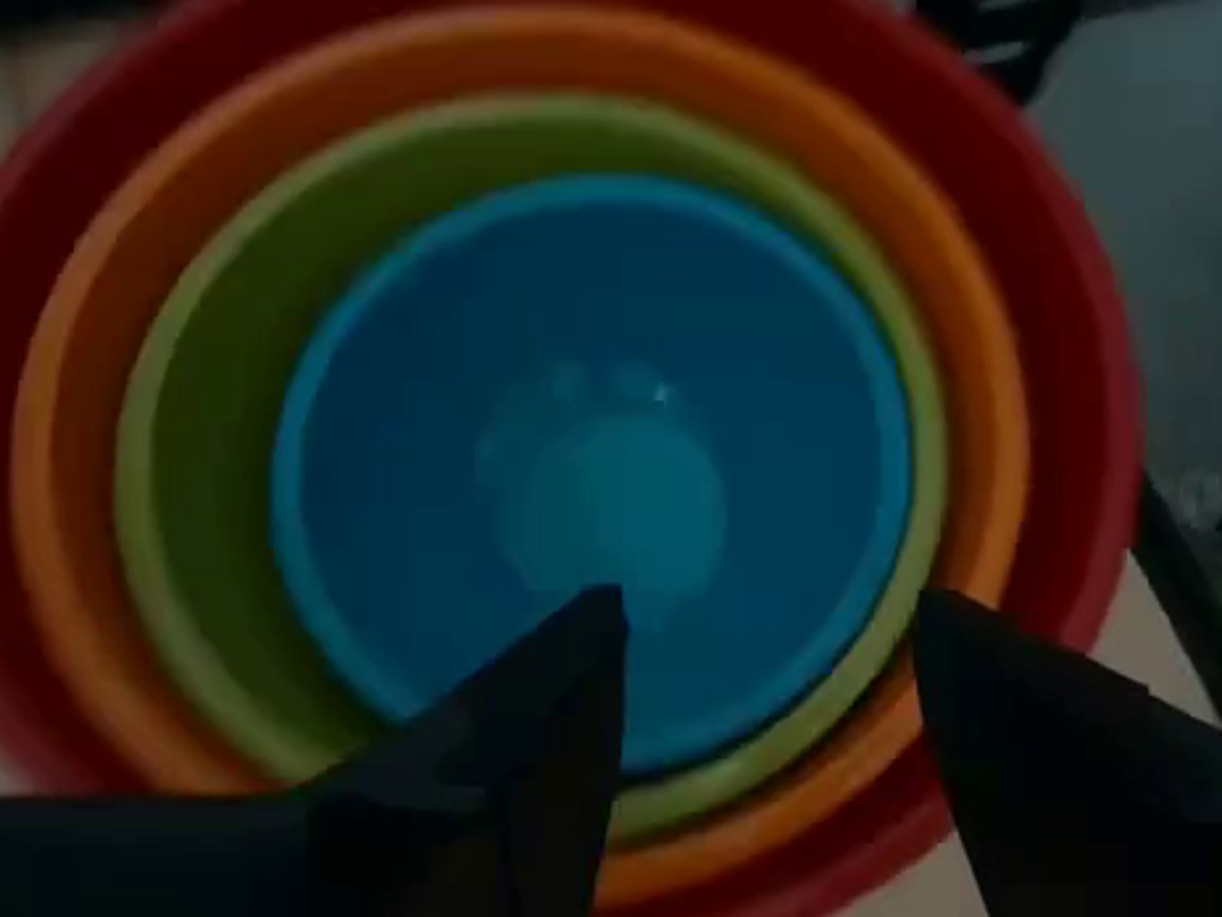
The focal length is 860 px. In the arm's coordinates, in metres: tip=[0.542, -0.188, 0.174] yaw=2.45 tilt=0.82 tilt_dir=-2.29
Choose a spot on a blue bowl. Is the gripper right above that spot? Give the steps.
Blue bowl: pixel (596, 462)
Spot straight below the gripper: (752, 743)
Offset right in the picture ≈ -0.042 m
Offset up in the picture ≈ 0.086 m
Picture right, in the arm's axes = (cos(yaw), sin(yaw)) = (cos(2.45), sin(2.45)) = (-0.770, 0.638)
Picture up, in the arm's axes = (-sin(yaw), cos(yaw)) = (-0.638, -0.770)
Move = offset right · picture right + offset up · picture up = -0.042 · (-0.770, 0.638) + 0.086 · (-0.638, -0.770) = (-0.023, -0.093) m
Target = tip + move = (0.542, -0.188) + (-0.023, -0.093) = (0.519, -0.281) m
Distance to move = √((-0.023)² + (-0.093)²) = 0.096 m
Lined up (within 0.02 m)? 0.096 ≥ 0.02, so no
